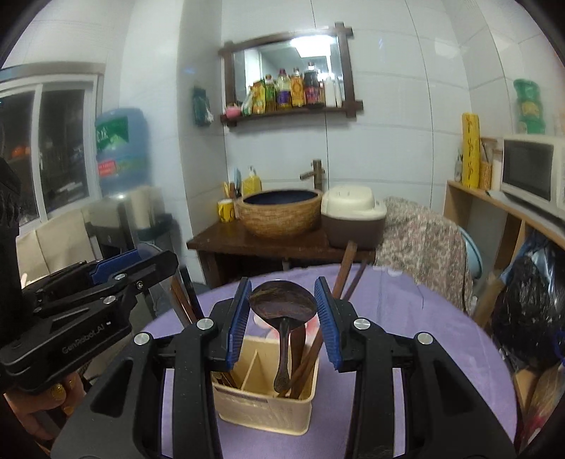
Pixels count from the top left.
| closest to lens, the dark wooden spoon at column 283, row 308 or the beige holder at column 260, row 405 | dark wooden spoon |
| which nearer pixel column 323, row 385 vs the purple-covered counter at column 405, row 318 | pixel column 323, row 385 |
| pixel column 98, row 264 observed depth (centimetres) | 12 |
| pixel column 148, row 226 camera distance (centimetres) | 77 |
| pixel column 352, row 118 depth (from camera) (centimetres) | 97 |
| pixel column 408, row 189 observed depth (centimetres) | 101 |
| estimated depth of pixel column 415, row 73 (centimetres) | 77 |
